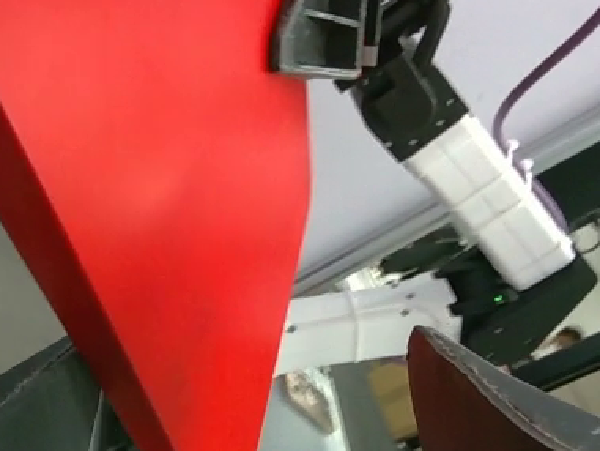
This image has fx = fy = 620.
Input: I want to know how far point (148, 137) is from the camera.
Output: about 129 millimeters
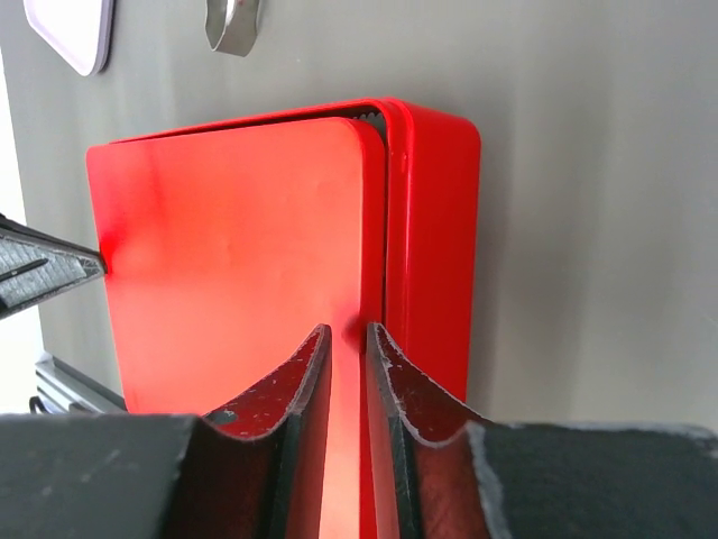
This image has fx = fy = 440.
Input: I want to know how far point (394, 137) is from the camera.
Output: about 144 millimeters
